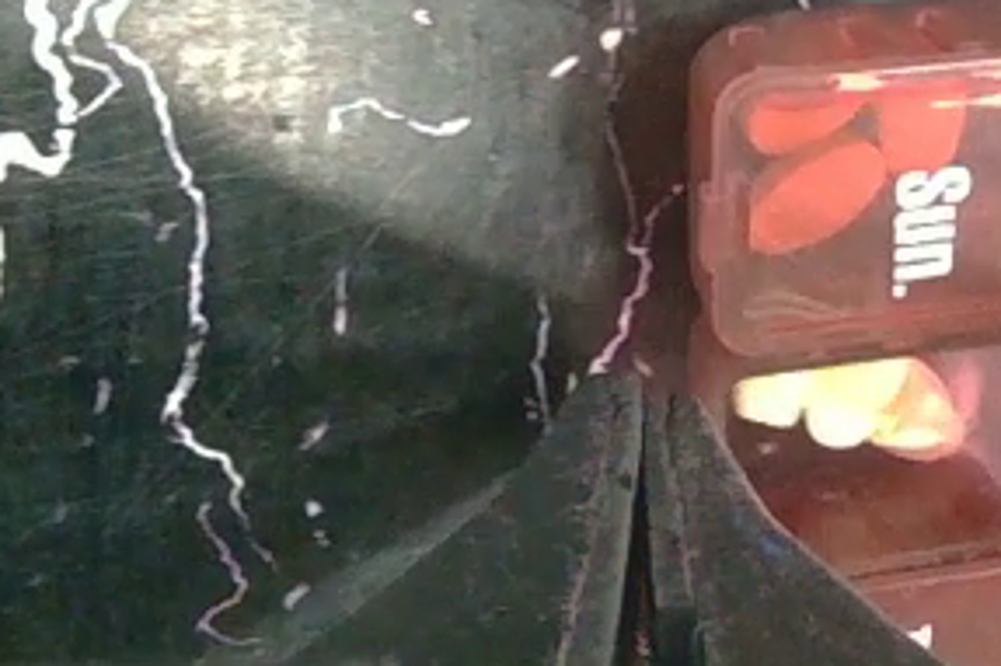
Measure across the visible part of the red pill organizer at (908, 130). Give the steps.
Physical span ≈ 3.2 cm
Edge pixels: (899, 7), (924, 341)
Apparent span = √((924 − 899)² + (341 − 7)²) = 335 px
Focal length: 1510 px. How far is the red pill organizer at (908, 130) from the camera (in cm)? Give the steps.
Depth = focal length × physical span ÷ apparent span = 1510 × 3.2 ÷ 335 = 14.4 cm
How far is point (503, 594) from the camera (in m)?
0.092
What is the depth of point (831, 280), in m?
0.141
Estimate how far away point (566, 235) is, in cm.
14.5
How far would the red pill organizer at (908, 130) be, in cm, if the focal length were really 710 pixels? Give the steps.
Depth = focal length × physical span ÷ apparent span = 710 × 3.2 ÷ 335 = 6.8 cm
